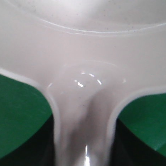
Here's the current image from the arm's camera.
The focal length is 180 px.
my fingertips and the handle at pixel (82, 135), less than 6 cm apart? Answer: Yes
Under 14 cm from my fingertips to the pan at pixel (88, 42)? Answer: Yes
